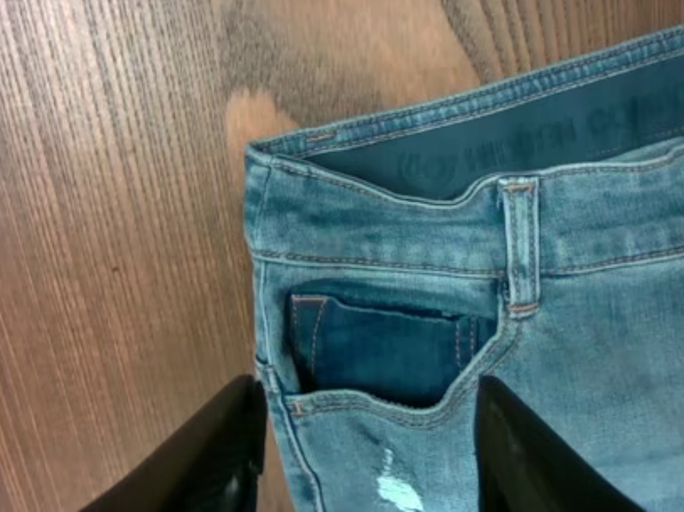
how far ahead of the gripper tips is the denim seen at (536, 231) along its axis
10.3 cm.
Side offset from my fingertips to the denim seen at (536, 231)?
Right by 6.0 cm.
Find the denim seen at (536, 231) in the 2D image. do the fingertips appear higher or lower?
Lower.
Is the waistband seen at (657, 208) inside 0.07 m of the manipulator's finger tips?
No.
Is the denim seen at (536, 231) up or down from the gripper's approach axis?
Down.
